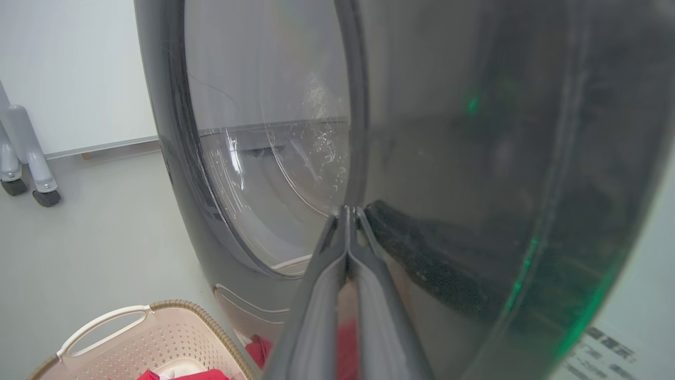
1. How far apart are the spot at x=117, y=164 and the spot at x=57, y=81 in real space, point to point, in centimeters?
32.9
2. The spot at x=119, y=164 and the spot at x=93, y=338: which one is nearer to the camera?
spot at x=93, y=338
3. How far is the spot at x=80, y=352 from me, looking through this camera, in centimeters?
32.3
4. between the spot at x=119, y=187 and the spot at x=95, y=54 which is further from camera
spot at x=119, y=187
